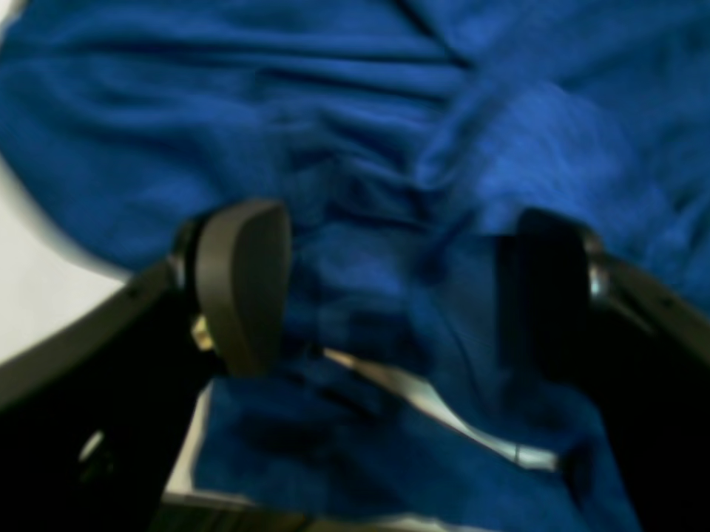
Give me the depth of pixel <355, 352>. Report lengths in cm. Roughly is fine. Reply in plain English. Looks like 14 cm.
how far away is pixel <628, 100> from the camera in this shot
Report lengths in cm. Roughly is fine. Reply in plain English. The depth is 13 cm.
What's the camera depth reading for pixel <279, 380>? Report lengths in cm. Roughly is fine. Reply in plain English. Maybe 15 cm.
